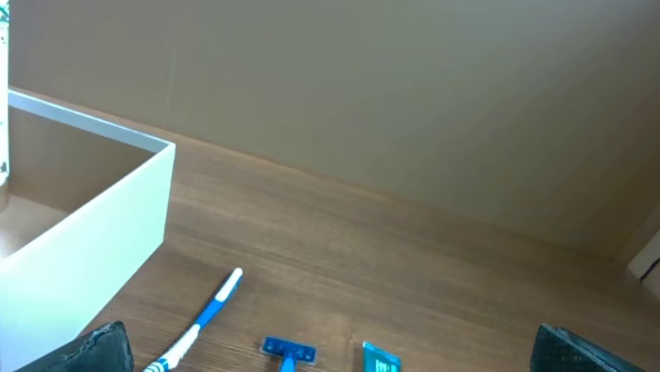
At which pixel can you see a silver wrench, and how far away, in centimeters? No silver wrench visible.
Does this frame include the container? Yes.
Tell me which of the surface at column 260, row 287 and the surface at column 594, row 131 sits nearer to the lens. surface at column 260, row 287
